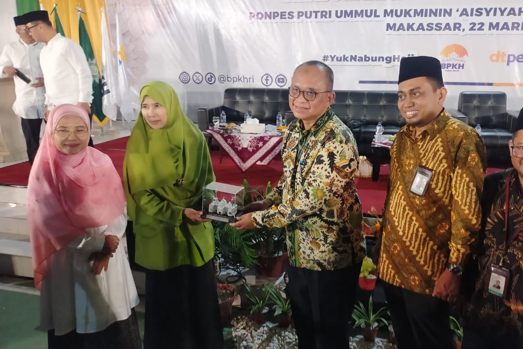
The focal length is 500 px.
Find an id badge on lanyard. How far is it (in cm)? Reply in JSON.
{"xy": [498, 280], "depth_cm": 181.6}
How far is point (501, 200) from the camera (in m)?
1.843
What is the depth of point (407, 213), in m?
1.984
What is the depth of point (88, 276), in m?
2.021
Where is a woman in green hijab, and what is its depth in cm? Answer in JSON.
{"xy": [172, 231], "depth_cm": 226.9}
